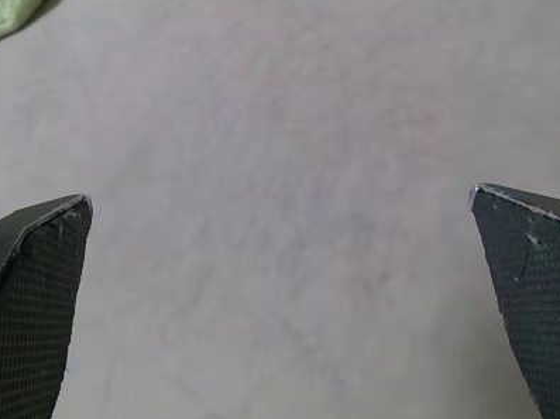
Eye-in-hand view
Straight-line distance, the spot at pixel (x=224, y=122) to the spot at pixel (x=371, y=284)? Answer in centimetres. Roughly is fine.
9 cm.
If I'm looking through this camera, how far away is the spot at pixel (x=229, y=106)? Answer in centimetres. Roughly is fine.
21 cm.
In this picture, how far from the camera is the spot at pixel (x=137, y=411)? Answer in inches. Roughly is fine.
7 in.
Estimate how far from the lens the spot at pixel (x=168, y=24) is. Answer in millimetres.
266 mm.
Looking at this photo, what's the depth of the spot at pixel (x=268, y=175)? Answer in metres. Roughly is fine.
0.18 m.
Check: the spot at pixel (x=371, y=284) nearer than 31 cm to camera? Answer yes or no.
Yes.
